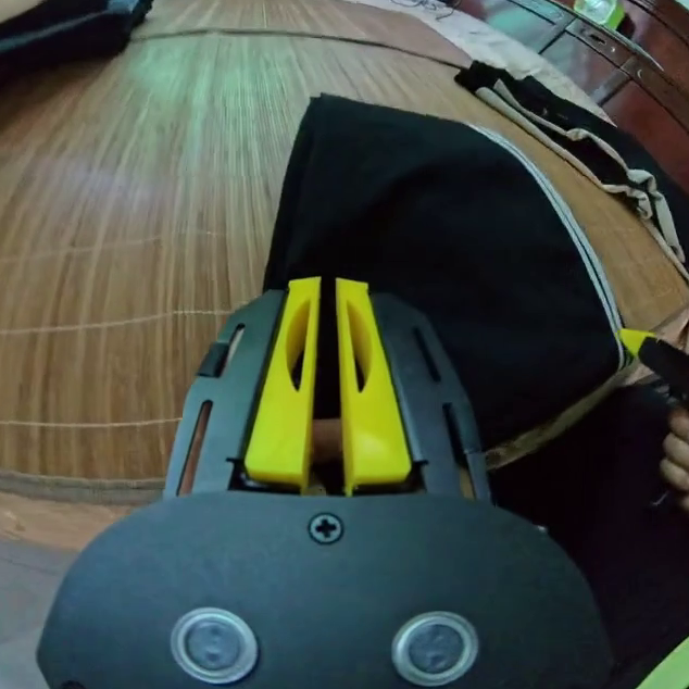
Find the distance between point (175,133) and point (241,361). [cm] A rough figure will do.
I get 28cm.
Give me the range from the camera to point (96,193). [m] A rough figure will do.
I'd say 0.18m.
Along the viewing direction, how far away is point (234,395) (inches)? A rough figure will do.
Estimated at 3in.
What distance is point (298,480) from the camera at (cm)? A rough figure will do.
Looks like 7cm.
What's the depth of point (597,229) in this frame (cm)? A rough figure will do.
I'd estimate 32cm.
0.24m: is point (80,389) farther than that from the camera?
No
